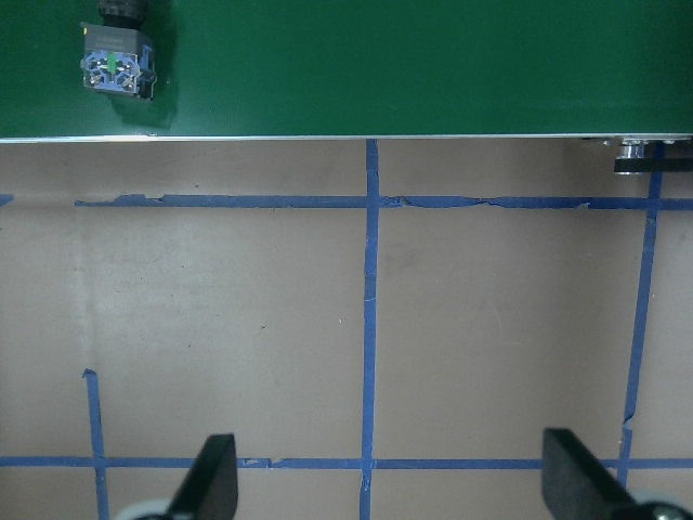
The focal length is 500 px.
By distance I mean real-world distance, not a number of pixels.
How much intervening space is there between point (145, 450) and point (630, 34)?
509mm

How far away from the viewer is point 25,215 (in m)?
0.422

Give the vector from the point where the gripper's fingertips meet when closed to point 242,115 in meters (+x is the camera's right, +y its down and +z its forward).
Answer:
(-0.084, -0.156, 0.182)

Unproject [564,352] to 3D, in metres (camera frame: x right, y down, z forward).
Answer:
(0.191, 0.082, 0.445)

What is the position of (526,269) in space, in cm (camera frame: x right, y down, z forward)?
(15.3, 0.8, 43.3)

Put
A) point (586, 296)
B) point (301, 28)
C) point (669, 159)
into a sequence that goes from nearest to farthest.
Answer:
point (301, 28), point (669, 159), point (586, 296)

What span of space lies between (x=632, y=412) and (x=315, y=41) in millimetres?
416

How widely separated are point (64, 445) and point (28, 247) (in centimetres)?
18.2

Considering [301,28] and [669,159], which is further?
[669,159]

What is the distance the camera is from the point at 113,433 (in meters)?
0.454

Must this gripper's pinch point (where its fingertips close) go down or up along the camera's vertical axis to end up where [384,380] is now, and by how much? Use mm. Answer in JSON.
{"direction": "down", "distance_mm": 50}

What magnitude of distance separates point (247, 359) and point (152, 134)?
8.07 inches

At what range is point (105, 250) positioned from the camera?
0.427 m

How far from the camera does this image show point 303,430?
17.93 inches

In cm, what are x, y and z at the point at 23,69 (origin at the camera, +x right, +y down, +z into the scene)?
(-21.9, -12.8, 33.7)

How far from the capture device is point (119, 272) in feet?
1.412

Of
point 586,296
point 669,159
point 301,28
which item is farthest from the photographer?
point 586,296

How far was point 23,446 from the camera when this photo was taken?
0.456 m

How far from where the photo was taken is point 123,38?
323 mm

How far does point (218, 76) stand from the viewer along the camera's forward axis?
33.8cm

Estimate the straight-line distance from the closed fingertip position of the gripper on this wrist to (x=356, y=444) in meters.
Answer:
0.318

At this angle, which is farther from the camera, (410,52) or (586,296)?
(586,296)

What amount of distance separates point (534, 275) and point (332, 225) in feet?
0.585

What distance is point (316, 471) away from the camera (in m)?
0.462

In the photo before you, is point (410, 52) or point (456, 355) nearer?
point (410, 52)

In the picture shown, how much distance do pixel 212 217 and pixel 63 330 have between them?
0.548 feet

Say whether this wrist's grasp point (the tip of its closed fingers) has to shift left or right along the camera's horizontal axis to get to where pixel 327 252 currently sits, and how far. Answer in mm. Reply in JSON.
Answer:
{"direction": "left", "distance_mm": 30}
